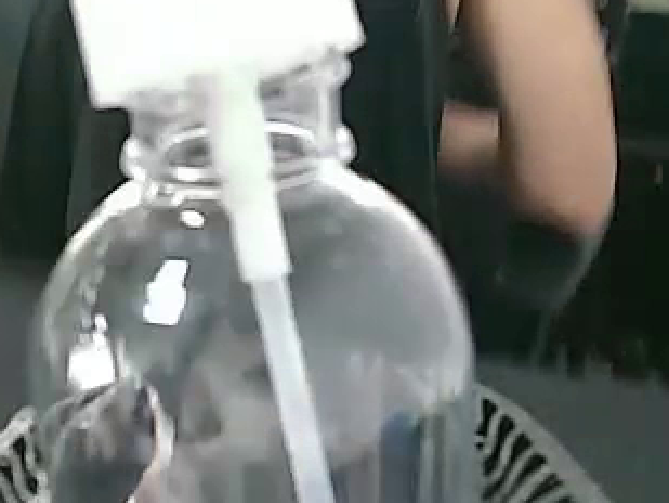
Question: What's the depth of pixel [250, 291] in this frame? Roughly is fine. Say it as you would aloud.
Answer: Nine centimetres.

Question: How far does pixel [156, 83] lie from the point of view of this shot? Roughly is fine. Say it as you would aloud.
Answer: Nine centimetres.

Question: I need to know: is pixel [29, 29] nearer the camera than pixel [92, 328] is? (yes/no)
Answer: No.

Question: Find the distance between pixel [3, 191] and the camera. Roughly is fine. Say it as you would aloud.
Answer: Fifty-six centimetres.

